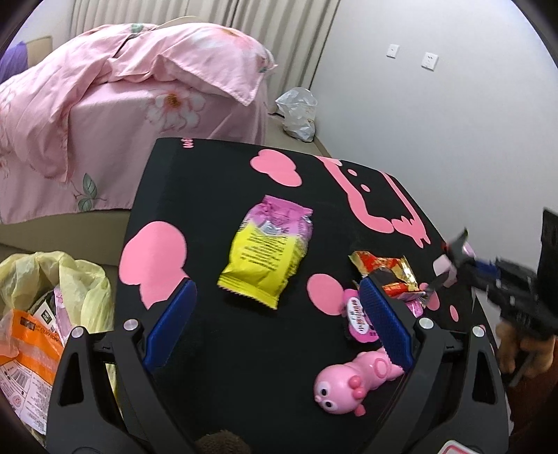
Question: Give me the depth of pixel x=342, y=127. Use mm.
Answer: 1345 millimeters

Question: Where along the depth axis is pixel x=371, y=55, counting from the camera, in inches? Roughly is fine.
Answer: 37 inches

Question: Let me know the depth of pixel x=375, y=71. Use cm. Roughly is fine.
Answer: 94 centimeters

